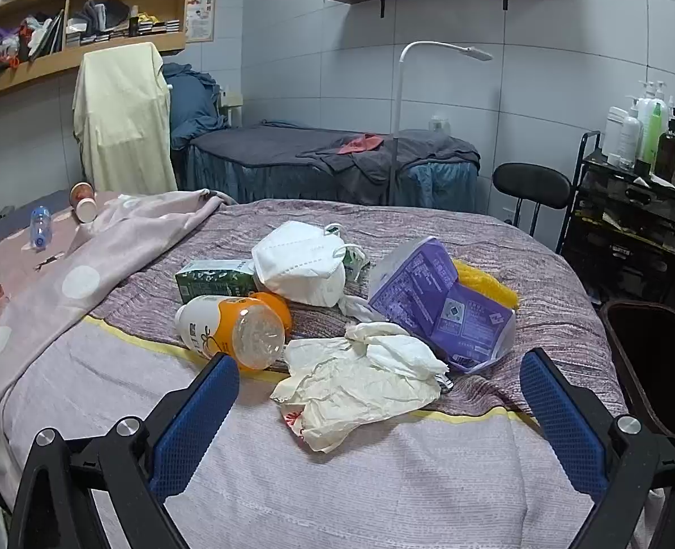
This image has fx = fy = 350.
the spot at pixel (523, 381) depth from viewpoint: 103 mm
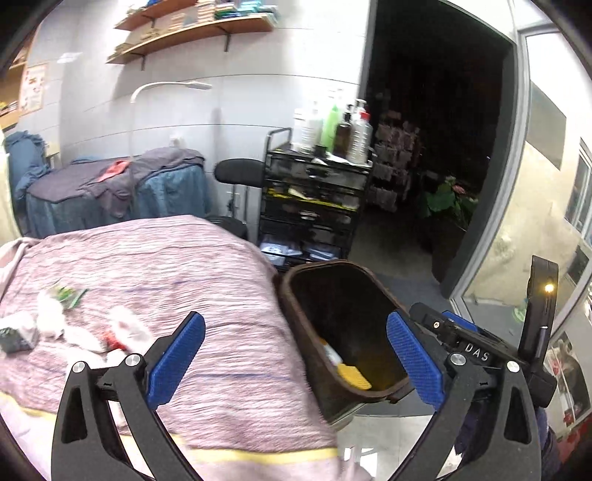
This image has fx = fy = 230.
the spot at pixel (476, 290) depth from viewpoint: 1292 mm
